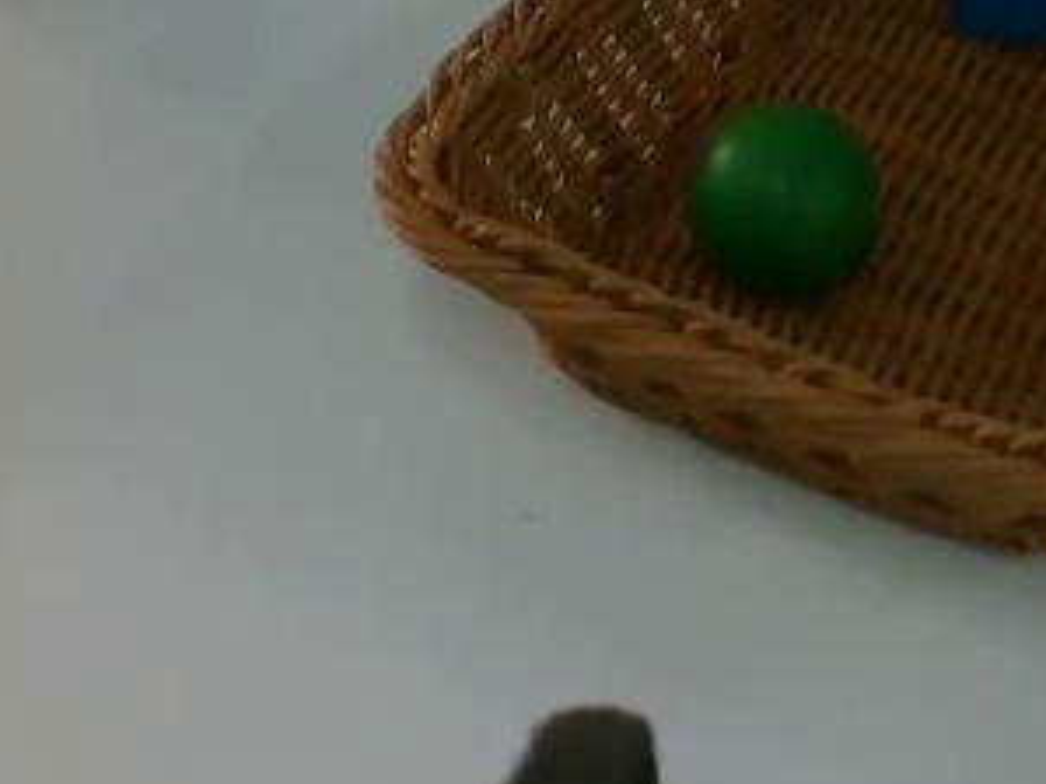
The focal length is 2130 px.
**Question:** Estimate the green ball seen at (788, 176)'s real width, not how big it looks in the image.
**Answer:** I'd say 4.2 cm.

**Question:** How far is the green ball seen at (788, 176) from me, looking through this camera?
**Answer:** I'd say 47.3 cm.

